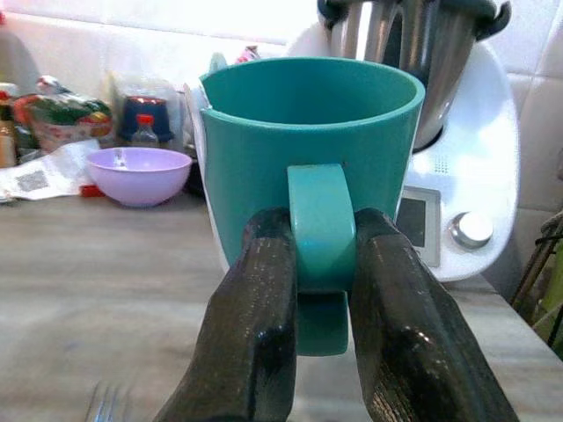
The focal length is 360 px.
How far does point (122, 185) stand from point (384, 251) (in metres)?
0.457

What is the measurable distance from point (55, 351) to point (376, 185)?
25.1 cm

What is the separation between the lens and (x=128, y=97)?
0.602m

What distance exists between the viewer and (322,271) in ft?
0.258

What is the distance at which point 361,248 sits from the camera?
0.076m

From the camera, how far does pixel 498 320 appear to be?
0.333m

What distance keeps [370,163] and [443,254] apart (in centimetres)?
29.7

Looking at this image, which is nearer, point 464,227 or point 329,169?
point 329,169

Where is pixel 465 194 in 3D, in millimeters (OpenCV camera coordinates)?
(197, -13, 383)

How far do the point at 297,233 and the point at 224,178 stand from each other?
4.1 centimetres

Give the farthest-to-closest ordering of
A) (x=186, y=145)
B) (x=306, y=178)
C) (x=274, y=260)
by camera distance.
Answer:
(x=186, y=145) > (x=306, y=178) > (x=274, y=260)

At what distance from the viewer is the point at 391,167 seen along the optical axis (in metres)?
0.110

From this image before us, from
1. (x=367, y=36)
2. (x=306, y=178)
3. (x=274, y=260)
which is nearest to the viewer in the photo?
(x=274, y=260)

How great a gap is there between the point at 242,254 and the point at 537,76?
0.748 metres

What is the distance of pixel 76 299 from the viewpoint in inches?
11.79

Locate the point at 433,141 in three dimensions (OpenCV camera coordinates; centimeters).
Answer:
(17.8, -7.6, 42.1)

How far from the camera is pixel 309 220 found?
0.270 feet

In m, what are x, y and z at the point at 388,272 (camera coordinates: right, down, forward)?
(0.020, 0.012, 0.067)

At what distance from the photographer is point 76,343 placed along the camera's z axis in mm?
253

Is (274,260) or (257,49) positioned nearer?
(274,260)

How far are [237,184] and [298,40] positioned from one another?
0.429 meters

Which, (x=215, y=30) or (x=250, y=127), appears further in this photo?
(x=215, y=30)

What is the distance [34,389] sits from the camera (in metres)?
0.213
